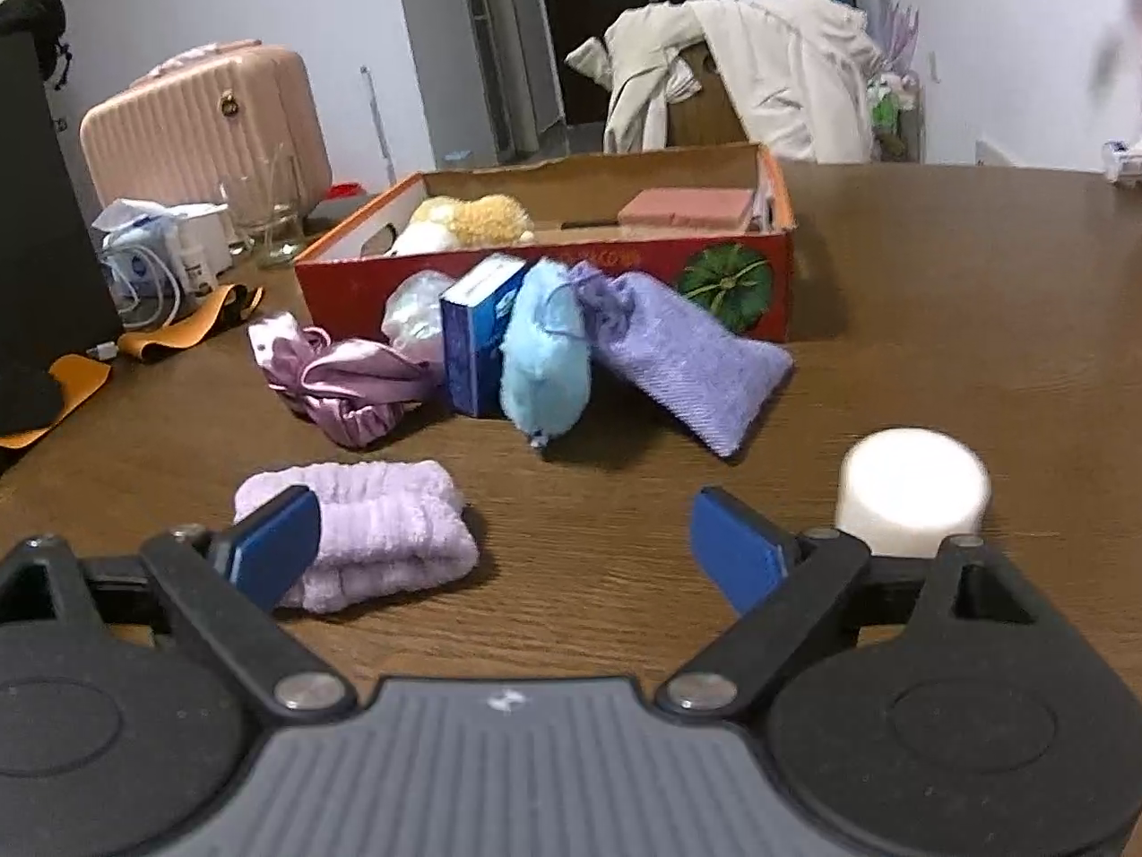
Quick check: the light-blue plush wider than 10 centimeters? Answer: No
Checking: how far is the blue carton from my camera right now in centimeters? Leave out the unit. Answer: 34.5
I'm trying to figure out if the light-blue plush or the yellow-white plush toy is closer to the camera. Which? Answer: light-blue plush
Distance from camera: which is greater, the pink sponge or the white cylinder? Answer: pink sponge
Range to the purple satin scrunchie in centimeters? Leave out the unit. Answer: 36.0
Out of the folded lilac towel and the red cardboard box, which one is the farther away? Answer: red cardboard box
